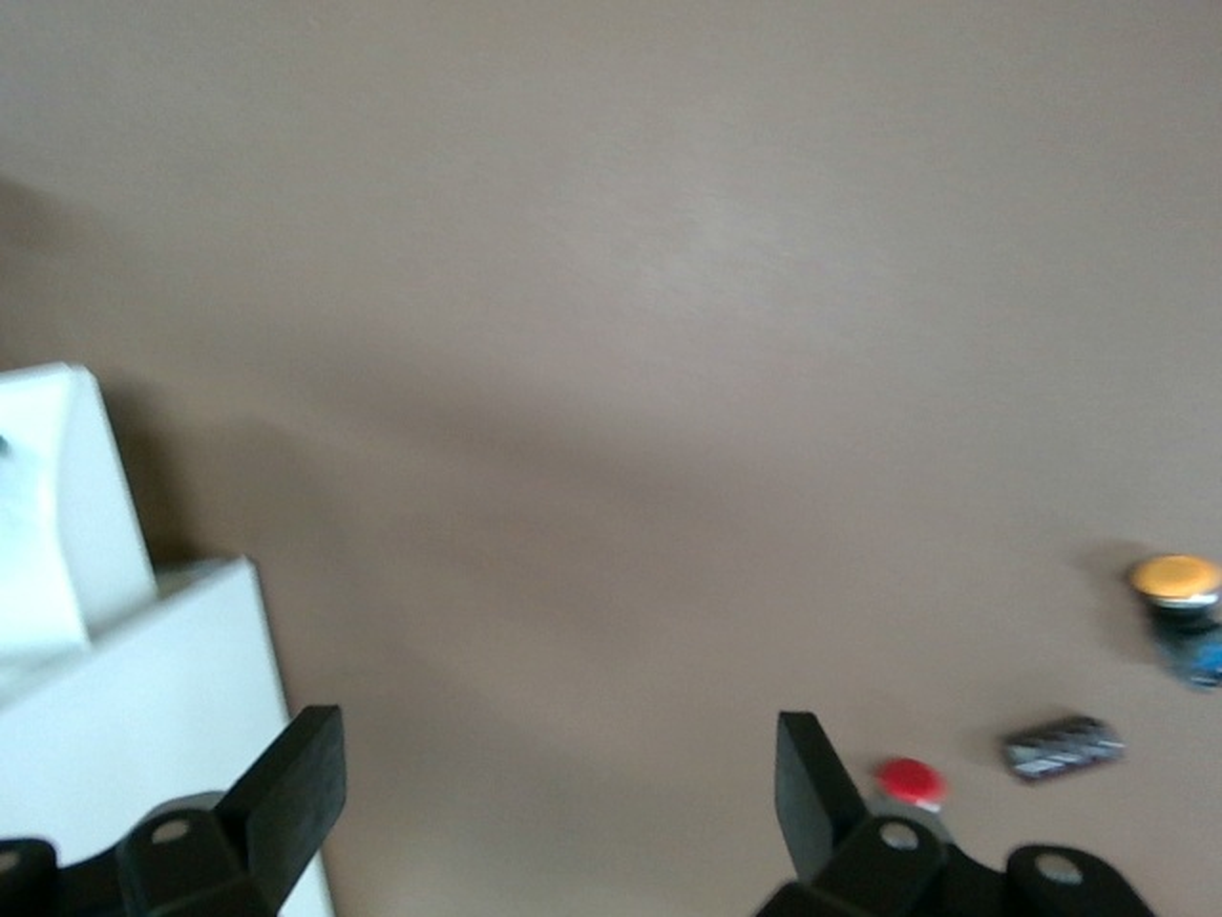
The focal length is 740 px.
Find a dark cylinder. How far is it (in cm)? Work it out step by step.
Location: (1060, 747)
Opposite edges: (1003, 763), (1115, 731)
Apparent size = √((1115 − 1003)² + (763 − 731)²) = 116 px
Actual size ≈ 7.2 cm
Depth = focal length × actual size / apparent size = 740 × 7.2 / 116 = 45.9 cm
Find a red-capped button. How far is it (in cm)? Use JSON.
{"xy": [911, 778], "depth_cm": 48.7}
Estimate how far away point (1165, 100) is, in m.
0.42
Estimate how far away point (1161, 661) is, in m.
0.49
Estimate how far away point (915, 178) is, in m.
0.44
